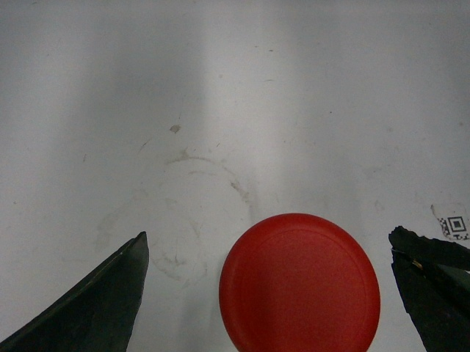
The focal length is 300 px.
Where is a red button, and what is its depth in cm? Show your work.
Pixel: (299, 287)
Opposite edges: (219, 282), (377, 282)
Apparent span = 377 - 219 = 158 px
Actual span: about 4.1 cm
Distance from the camera = focal length * actual span / apparent span = 300 * 4.1 / 158 = 7.8 cm
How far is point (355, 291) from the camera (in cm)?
7.5
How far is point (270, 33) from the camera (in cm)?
18.7
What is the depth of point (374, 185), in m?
0.15
